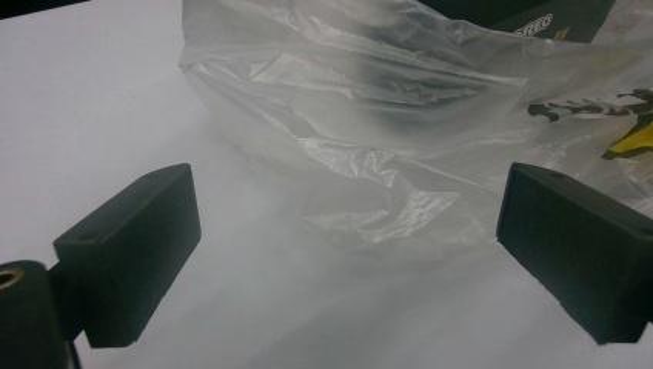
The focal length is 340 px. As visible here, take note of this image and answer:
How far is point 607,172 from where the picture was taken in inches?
5.14

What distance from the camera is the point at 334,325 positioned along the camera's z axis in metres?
0.12

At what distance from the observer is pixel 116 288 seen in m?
0.06

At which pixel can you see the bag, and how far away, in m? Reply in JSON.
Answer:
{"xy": [370, 116], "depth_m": 0.136}

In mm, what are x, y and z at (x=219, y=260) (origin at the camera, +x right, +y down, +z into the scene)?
(-46, 33, 144)

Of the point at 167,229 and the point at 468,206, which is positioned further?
the point at 468,206

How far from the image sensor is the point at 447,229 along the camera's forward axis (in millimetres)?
109

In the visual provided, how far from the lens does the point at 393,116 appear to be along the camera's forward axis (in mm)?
135

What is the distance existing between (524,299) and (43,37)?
0.42 m

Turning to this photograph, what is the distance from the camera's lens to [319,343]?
0.12 m

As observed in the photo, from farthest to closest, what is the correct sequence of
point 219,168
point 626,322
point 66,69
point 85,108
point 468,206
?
point 66,69 → point 85,108 → point 219,168 → point 468,206 → point 626,322

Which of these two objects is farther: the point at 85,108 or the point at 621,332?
the point at 85,108

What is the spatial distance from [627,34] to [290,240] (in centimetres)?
28.8

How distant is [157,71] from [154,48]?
4.5cm

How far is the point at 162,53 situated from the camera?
284mm

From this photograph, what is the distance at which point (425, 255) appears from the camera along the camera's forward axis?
11.2 centimetres

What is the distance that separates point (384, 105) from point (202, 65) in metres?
0.08

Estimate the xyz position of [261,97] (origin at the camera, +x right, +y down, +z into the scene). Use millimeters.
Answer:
(-27, -36, 137)
